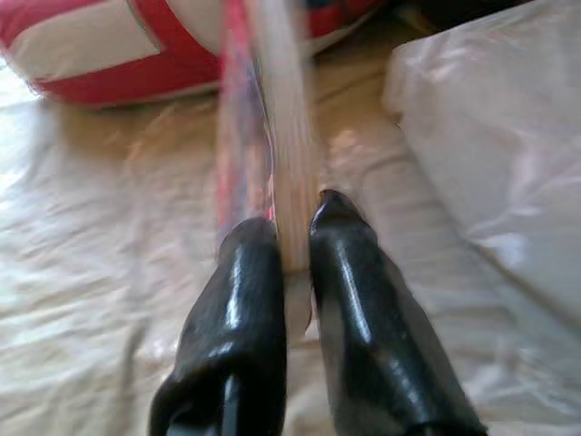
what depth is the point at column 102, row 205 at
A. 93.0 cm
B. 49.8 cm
B.
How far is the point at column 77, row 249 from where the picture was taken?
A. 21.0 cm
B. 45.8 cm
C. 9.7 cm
B.
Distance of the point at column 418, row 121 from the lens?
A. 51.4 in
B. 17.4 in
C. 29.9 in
B.
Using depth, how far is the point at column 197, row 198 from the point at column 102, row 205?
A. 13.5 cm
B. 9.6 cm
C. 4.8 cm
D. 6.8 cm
A.
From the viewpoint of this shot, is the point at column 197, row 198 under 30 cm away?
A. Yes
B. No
B.
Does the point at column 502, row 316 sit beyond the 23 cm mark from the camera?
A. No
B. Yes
B.
